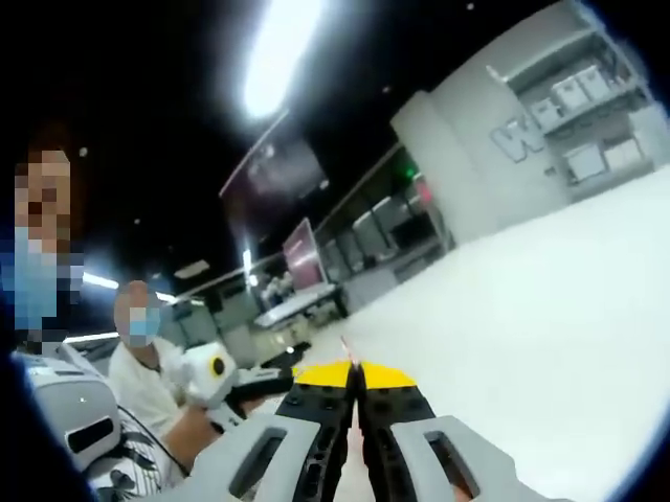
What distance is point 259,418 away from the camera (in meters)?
0.053

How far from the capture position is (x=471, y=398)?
17.0 centimetres

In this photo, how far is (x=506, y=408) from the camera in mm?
128

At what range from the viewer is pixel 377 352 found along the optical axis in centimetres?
40.3

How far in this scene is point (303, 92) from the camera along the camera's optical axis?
2163mm

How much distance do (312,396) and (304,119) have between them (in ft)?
11.017

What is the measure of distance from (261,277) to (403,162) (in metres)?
3.821

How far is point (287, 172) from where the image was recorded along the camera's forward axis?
742 mm

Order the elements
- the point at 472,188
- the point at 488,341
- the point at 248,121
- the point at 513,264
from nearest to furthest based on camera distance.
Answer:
1. the point at 488,341
2. the point at 513,264
3. the point at 248,121
4. the point at 472,188

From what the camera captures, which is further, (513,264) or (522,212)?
(522,212)

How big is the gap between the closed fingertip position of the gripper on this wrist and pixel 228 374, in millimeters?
216

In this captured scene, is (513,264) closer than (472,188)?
Yes

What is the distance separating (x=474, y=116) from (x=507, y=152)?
0.734 m

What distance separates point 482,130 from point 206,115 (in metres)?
3.686

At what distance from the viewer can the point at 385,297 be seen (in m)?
0.862

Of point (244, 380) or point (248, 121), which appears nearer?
point (244, 380)

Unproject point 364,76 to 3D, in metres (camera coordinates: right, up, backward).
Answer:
(0.230, 2.522, -2.267)

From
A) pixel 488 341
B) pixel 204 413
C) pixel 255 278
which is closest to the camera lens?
pixel 204 413

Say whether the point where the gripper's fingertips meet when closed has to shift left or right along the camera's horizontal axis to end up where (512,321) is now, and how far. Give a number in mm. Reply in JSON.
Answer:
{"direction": "right", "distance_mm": 238}

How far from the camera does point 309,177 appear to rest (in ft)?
2.309

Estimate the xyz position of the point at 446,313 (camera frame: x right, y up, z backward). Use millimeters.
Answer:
(212, -117, -432)

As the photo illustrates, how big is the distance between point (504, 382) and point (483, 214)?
342.7 centimetres

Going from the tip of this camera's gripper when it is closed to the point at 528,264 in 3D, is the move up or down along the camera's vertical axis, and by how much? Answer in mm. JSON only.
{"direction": "up", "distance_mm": 43}

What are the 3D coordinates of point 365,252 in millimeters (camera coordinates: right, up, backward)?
(402, 142, -4977)

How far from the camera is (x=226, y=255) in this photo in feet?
14.129

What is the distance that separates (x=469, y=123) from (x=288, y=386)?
3.749m

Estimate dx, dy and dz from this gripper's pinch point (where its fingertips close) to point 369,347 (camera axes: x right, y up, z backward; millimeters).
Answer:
(34, -138, -323)
